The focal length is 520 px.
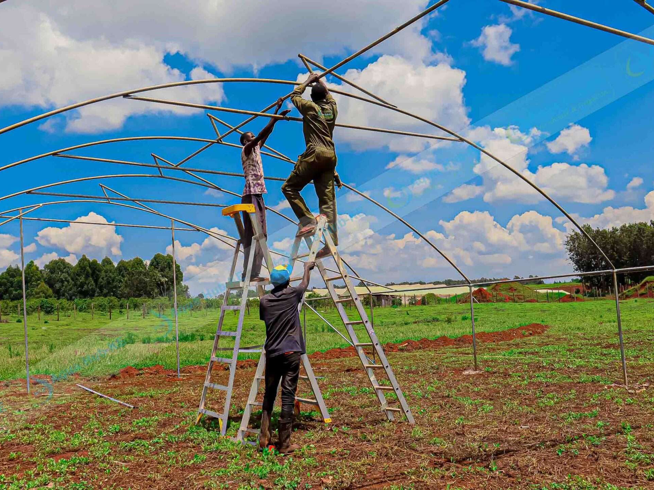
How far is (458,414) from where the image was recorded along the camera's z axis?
7661 mm

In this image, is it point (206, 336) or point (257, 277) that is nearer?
point (257, 277)

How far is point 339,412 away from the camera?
7921mm

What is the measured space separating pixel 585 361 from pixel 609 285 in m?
33.9

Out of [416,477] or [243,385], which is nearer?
[416,477]

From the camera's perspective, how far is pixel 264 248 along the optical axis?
7.21 m

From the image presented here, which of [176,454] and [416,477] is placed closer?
[416,477]

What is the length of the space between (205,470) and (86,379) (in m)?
9.84

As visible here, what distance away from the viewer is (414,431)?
21.6 feet

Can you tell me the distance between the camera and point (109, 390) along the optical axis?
11415 mm

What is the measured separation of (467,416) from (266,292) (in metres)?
3.35

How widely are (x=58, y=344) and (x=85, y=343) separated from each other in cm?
141

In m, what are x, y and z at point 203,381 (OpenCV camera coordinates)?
(-3.02, 3.33, 12.59)

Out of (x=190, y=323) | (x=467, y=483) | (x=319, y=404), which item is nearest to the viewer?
(x=467, y=483)

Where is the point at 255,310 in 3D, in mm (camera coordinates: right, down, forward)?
(-3898, 3509, 27967)

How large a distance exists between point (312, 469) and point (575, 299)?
38.7 meters

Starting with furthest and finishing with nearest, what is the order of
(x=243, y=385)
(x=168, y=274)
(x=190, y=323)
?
(x=168, y=274)
(x=190, y=323)
(x=243, y=385)

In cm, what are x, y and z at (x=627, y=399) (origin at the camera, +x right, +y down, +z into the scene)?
(455, 235, 815)

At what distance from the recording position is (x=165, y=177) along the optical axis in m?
11.1

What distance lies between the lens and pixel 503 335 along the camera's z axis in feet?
75.7

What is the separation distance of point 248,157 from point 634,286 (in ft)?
144

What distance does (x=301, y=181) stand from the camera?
23.5 ft

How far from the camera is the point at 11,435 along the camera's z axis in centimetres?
729
